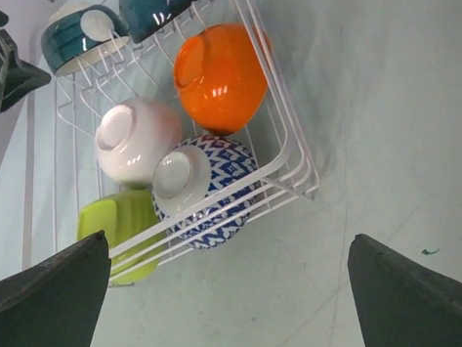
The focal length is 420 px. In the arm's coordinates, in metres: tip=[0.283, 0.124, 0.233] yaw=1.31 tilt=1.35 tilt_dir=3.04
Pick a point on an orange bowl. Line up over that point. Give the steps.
Orange bowl: at (218, 71)
Where the gripper would land: (396, 311)
Gap right in the picture: about -0.103 m
Gap up in the picture: about 0.211 m
Picture right, in the arm's axes = (cos(yaw), sin(yaw)) = (cos(1.31), sin(1.31)) = (0.258, 0.966)
Picture up, in the arm's axes = (-sin(yaw), cos(yaw)) = (-0.966, 0.258)
Move = gap right * picture right + gap up * picture up = -0.103 * (0.258, 0.966) + 0.211 * (-0.966, 0.258) = (-0.230, -0.045) m
Goal = tip + move = (0.283, 0.124) + (-0.230, -0.045) = (0.053, 0.079) m
Distance to move = sqrt((-0.230)^2 + (-0.045)^2) = 0.234 m
Already lined up (within 0.02 m)? 0.234 >= 0.02, so no
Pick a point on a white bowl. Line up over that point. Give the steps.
White bowl: at (141, 127)
Where the gripper would land: (396, 311)
Gap right in the picture: about -0.214 m
Gap up in the picture: about 0.196 m
Picture right, in the arm's axes = (cos(yaw), sin(yaw)) = (cos(1.31), sin(1.31)) = (0.258, 0.966)
Picture up, in the arm's axes = (-sin(yaw), cos(yaw)) = (-0.966, 0.258)
Move = gap right * picture right + gap up * picture up = -0.214 * (0.258, 0.966) + 0.196 * (-0.966, 0.258) = (-0.245, -0.156) m
Goal = tip + move = (0.283, 0.124) + (-0.245, -0.156) = (0.038, -0.032) m
Distance to move = sqrt((-0.245)^2 + (-0.156)^2) = 0.290 m
Already lined up (within 0.02 m)? 0.290 >= 0.02, so no
